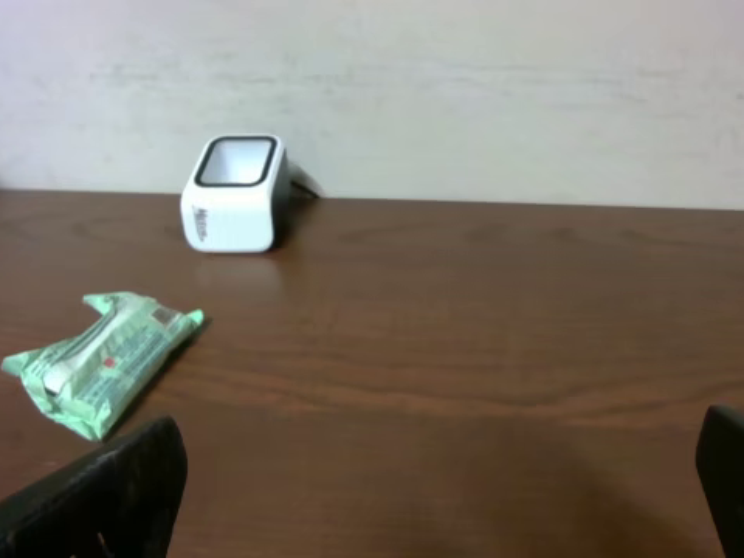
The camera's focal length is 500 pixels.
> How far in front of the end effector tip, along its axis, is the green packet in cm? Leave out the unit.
17.1
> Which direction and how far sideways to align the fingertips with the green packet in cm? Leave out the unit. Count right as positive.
-20.8
